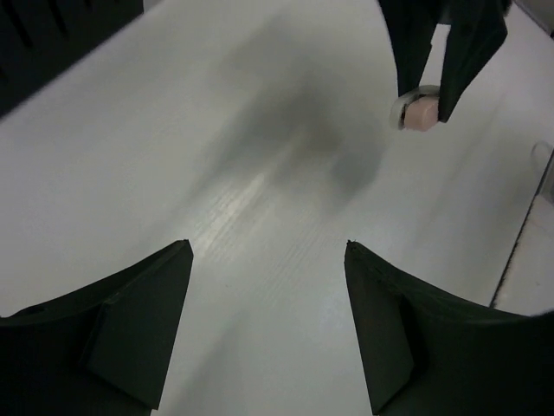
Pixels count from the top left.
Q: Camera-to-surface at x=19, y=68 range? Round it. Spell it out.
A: Twenty-eight centimetres
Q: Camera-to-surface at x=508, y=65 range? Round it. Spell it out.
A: Fifty-three centimetres
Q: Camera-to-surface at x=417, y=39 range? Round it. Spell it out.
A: Twenty-eight centimetres
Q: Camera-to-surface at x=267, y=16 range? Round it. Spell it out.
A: Forty-one centimetres
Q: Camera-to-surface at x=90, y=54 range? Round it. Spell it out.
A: Thirty-three centimetres
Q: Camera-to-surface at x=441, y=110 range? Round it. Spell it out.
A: Twenty-nine centimetres
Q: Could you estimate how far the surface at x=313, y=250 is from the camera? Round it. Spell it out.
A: Thirty-five centimetres
